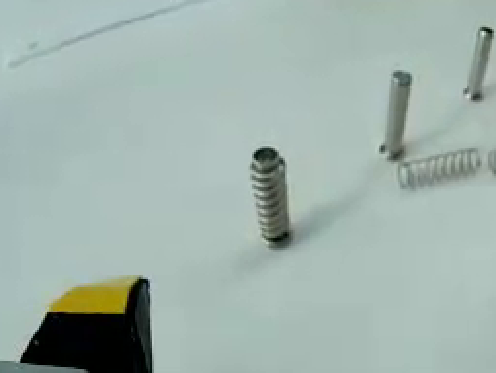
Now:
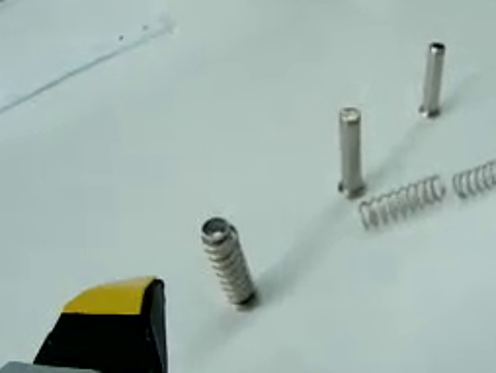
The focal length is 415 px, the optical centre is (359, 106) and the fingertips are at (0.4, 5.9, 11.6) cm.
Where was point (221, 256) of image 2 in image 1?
[266, 185]
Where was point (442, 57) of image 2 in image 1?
[490, 43]
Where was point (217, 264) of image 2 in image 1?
[260, 193]
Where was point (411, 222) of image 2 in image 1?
[445, 189]
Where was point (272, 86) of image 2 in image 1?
[324, 54]
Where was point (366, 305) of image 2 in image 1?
[394, 258]
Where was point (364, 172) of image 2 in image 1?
[406, 138]
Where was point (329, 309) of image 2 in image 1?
[358, 257]
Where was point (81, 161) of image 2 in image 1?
[128, 100]
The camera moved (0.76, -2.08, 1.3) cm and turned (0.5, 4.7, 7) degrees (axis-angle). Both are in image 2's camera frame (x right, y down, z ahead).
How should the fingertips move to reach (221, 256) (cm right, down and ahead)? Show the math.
Match in image 1: (266, 185)
Lens distortion: too large to triangulate
Estimated depth ≈ 15.9 cm
Right of the camera ≈ -5.8 cm
Down from the camera ≈ 6.3 cm
From the fingertips = (right, down, depth) - fingertips = (-5.8, 6.3, 15.9) - (0.4, 5.9, 11.6) = (-6.2, 0.4, 4.3) cm
Would the fingertips close on that exact spot? no
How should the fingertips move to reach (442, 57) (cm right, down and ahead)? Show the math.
Match in image 1: (490, 43)
Lens distortion: too large to triangulate
Estimated depth ≈ 28.8 cm
Right of the camera ≈ 5.9 cm
Down from the camera ≈ -3.5 cm
From the fingertips = (right, down, depth) - fingertips = (5.9, -3.5, 28.8) - (0.4, 5.9, 11.6) = (5.5, -9.4, 17.2) cm
Would the fingertips close on that exact spot? no
